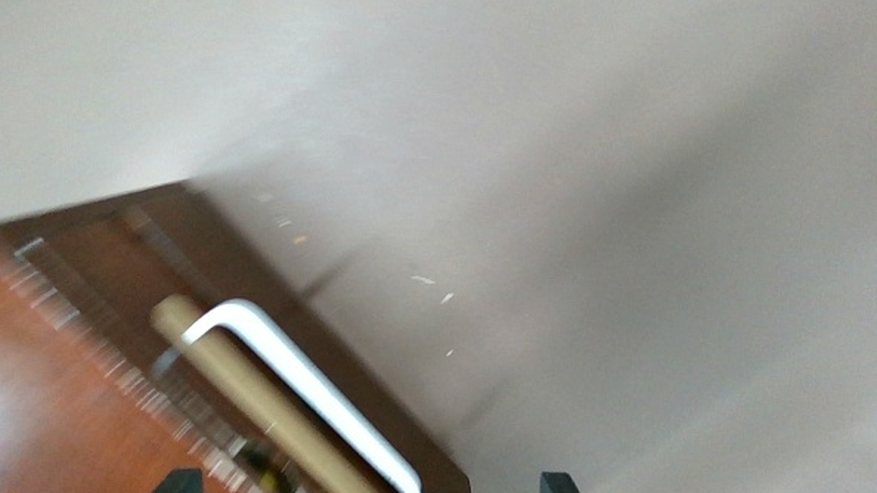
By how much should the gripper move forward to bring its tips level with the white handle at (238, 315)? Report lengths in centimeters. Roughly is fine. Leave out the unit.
14
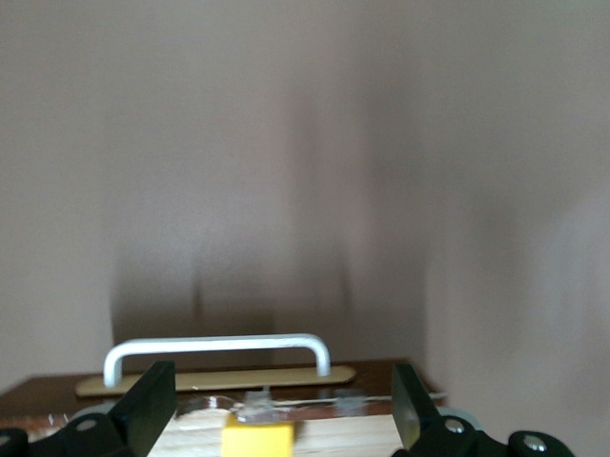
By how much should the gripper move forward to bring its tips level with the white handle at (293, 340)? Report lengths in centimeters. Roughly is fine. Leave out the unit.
12
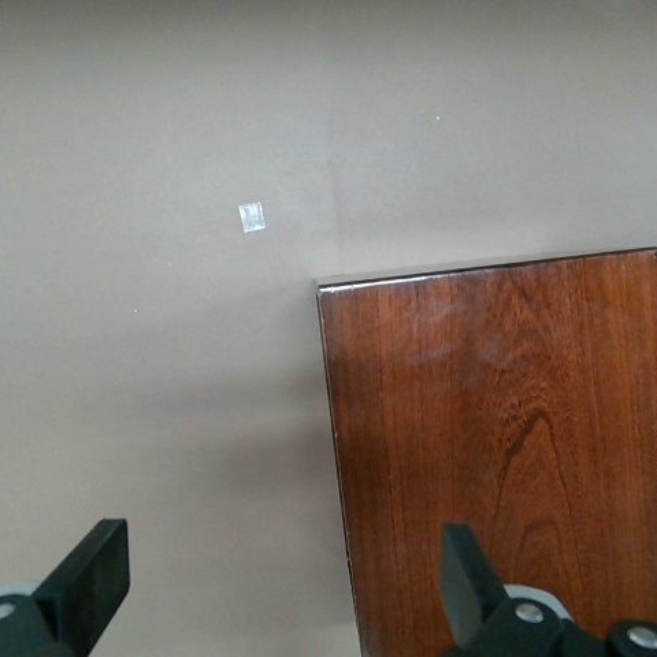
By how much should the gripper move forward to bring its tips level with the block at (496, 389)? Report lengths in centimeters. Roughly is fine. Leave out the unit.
24
